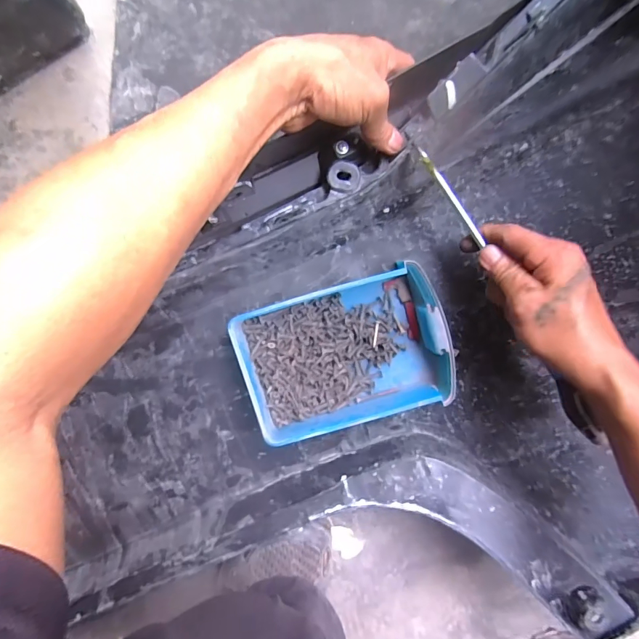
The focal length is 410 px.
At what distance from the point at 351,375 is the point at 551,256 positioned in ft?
0.664

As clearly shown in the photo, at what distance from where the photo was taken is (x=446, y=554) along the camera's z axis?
0.475 meters

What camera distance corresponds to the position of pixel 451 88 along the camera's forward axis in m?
0.330

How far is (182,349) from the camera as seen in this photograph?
0.416 m

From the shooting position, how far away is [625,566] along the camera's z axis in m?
0.395

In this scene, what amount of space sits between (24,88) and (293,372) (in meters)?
0.373

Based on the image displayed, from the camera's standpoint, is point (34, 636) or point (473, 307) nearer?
point (34, 636)

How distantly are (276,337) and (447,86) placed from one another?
0.262 m

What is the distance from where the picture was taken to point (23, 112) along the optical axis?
0.391 m

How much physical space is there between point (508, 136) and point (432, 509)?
0.347 m

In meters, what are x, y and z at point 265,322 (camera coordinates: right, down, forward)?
(-0.053, 0.003, 0.400)

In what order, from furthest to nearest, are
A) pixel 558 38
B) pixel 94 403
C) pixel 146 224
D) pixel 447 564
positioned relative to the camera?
pixel 447 564
pixel 94 403
pixel 558 38
pixel 146 224

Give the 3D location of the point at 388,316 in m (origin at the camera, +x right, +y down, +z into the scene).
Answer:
(0.068, -0.002, 0.399)

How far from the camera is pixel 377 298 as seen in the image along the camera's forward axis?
1.301 ft

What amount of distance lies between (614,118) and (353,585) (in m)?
0.533

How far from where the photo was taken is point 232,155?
9.41 inches

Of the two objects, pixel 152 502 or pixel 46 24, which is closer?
pixel 46 24

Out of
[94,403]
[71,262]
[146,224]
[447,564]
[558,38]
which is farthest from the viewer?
[447,564]

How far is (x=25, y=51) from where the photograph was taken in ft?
1.133

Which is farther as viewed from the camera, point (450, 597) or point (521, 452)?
point (450, 597)

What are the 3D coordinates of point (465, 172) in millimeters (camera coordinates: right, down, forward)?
(133, -135, 372)

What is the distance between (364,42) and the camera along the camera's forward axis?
28.8cm

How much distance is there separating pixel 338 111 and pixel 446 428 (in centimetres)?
32.8
